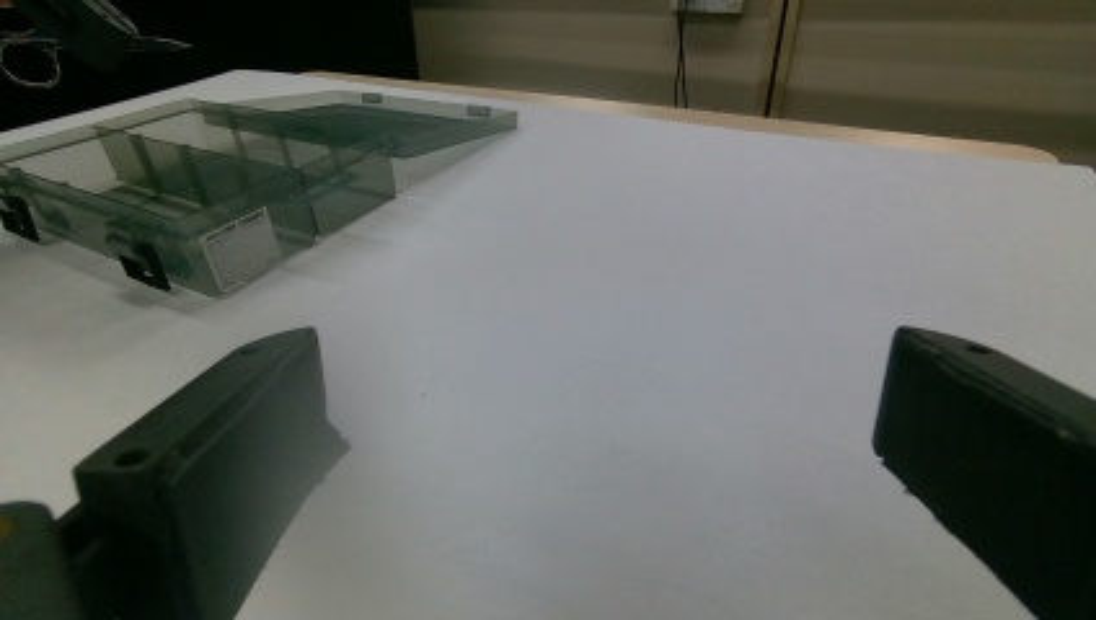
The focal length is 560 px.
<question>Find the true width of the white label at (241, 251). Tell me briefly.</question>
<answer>A gripper closing on the white label at (241, 251) needs an opening of about 3.0 cm.</answer>
